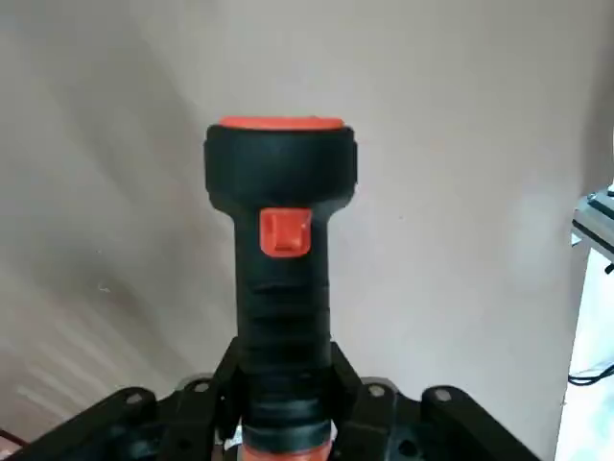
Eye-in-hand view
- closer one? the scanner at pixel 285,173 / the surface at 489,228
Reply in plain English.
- Out of the scanner at pixel 285,173 and the surface at 489,228, closest to the camera is the scanner at pixel 285,173.
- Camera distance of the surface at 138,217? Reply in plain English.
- From the lens, the surface at 138,217 is about 29.8 cm away.
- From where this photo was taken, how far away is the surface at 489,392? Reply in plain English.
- The range from the camera to the surface at 489,392 is 56.1 cm.
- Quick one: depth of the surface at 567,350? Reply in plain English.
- By my estimate, the surface at 567,350 is 55.4 cm from the camera.
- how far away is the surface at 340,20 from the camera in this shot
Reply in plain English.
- The range from the camera to the surface at 340,20 is 25.0 cm.
